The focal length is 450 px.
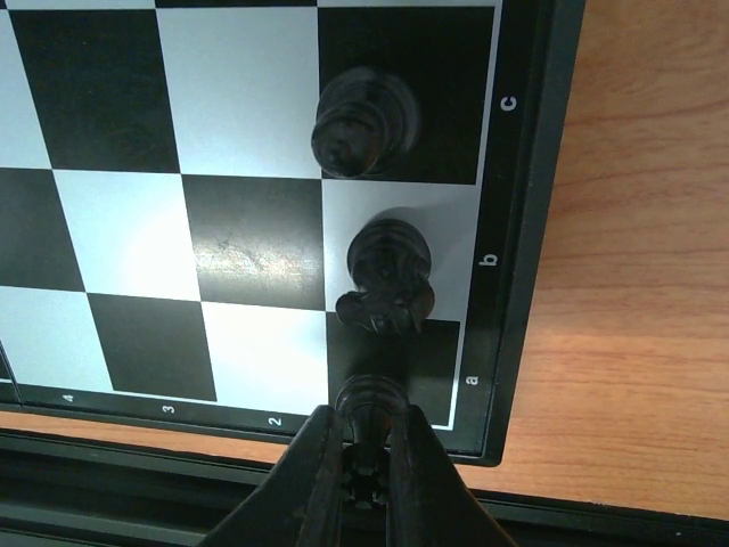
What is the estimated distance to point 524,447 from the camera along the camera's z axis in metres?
0.14

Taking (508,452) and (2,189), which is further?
(508,452)

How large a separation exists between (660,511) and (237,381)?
13.7 centimetres

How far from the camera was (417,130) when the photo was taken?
0.08 meters

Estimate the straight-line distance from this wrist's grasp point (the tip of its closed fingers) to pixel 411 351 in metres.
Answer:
0.02

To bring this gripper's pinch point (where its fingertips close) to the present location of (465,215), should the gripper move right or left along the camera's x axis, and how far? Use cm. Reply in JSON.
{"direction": "right", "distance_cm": 2.0}

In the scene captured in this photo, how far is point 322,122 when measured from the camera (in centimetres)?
6.0

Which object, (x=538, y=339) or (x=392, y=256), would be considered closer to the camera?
(x=392, y=256)

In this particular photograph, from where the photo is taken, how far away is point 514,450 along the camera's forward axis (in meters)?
0.14

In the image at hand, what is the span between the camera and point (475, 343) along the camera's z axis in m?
0.10

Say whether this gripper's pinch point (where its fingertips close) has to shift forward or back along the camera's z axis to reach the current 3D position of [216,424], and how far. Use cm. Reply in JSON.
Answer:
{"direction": "forward", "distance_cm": 3.1}

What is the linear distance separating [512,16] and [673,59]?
0.04 meters

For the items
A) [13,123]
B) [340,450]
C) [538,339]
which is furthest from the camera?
[538,339]

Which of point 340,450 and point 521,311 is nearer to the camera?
point 340,450

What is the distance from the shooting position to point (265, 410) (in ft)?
0.40

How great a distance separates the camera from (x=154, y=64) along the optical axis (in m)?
0.09

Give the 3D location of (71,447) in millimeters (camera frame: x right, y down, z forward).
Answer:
(-126, 74, 188)

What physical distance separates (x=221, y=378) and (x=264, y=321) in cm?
2.3

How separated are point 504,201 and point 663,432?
0.301 feet

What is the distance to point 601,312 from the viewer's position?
0.379 ft

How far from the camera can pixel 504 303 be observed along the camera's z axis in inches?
3.93

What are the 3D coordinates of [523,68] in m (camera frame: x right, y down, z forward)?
(0.029, -0.037, 0.081)

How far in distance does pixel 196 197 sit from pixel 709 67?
112 millimetres

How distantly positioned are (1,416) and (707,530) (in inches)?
9.68

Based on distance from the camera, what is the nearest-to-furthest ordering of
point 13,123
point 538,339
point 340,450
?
point 340,450 < point 13,123 < point 538,339

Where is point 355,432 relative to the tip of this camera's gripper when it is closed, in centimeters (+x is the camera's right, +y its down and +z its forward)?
(-0.3, 0.2, 0.5)

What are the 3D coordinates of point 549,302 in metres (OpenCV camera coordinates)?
(0.048, 0.008, 0.116)
